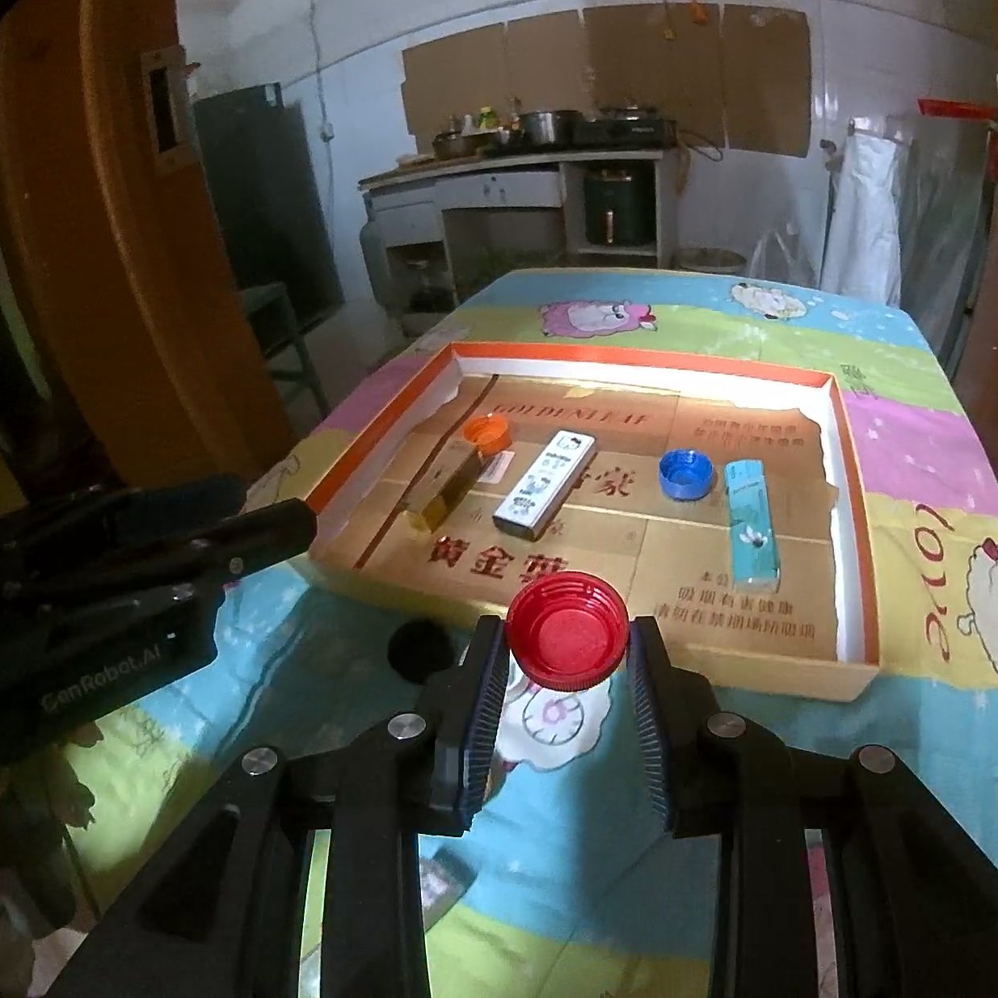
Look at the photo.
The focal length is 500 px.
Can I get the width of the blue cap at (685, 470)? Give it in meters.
Around 0.030 m across.

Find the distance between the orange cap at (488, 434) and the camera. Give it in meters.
Its depth is about 0.316 m.

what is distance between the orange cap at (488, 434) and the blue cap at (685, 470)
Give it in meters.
Roughly 0.126 m in a straight line.

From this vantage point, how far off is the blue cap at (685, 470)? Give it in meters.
About 0.280 m from the camera.

